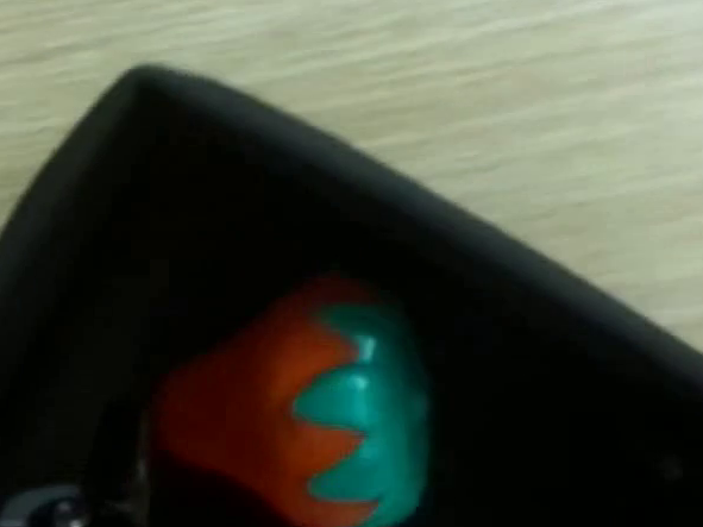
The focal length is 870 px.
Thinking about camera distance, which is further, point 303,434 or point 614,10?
point 614,10

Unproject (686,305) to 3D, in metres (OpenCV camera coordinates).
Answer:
(0.069, 0.009, 0.194)

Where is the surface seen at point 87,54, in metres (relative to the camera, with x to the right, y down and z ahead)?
(-0.053, -0.042, 0.172)

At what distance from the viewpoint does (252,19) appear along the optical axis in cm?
17.5

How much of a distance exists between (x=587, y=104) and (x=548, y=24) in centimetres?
1.7

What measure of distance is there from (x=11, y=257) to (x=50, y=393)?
0.03m

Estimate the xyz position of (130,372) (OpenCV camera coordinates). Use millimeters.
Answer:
(-47, 23, 181)

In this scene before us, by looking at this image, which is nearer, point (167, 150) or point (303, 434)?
point (303, 434)

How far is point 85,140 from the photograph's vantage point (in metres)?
0.17

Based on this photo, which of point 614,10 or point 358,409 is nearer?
point 358,409

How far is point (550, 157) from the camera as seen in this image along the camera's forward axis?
0.19 metres

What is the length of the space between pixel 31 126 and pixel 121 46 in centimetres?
2.4

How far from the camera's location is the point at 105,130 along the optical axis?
6.60 inches

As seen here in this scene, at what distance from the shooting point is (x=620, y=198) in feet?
0.62

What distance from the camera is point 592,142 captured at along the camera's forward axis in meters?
0.19

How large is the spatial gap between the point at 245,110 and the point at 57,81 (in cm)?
3.9

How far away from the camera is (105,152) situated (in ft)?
0.55

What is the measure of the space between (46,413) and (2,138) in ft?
0.19

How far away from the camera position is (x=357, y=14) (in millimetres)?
177

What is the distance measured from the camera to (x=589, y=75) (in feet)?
0.60
